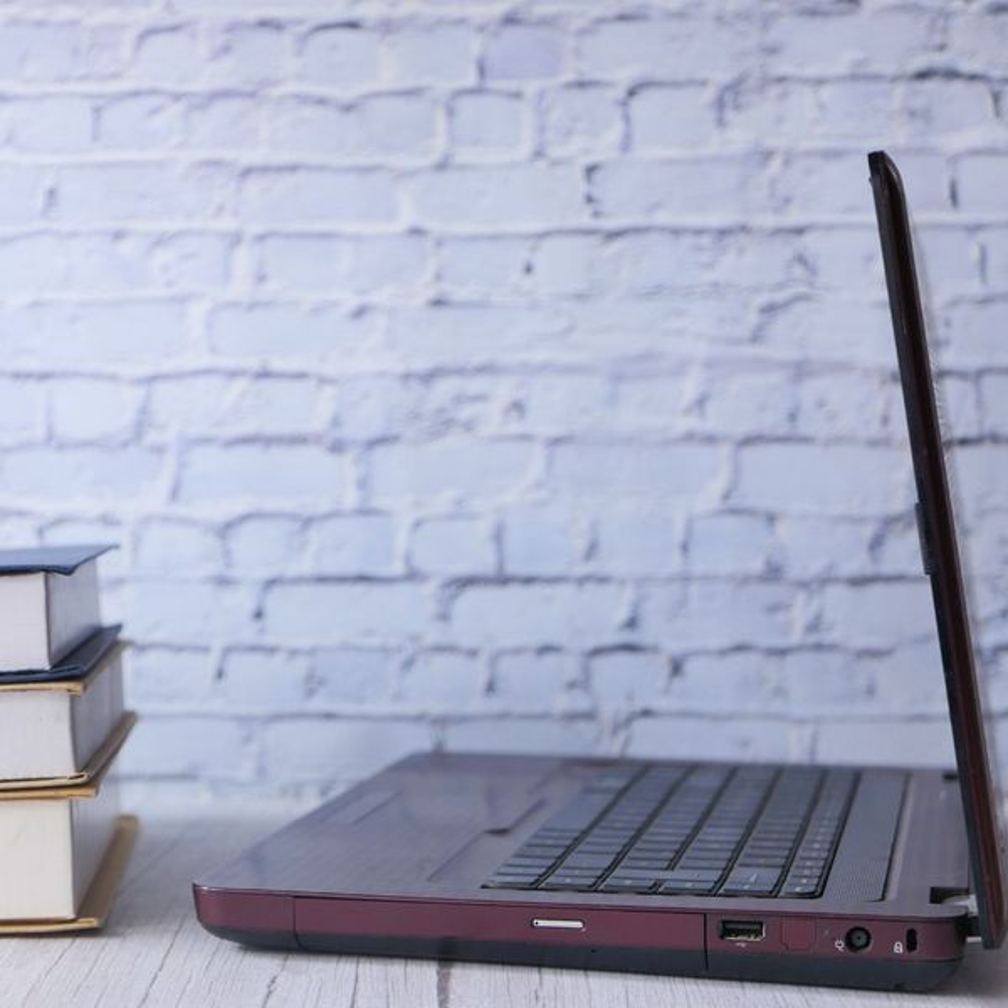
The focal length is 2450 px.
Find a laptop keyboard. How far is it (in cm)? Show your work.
Location: (689, 832)
Opposite edges: (484, 882), (844, 819)
Size in pixels = √((844 - 484)² + (882 - 819)²) = 365 px
Physical size ≈ 13.0 cm
Depth = focal length × physical size / size in pixels = 2450 × 13.0 / 365 = 87.3 cm
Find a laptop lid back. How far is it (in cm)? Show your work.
Location: (943, 548)
Opposite edges: (882, 152), (997, 945)
Size in pixels = √((997 - 882)² + (945 - 152)²) = 801 px
Physical size ≈ 23.7 cm
Depth = focal length × physical size / size in pixels = 2450 × 23.7 / 801 = 72.5 cm
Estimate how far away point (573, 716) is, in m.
1.131
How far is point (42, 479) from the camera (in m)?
1.131
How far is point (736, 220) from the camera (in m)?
1.111
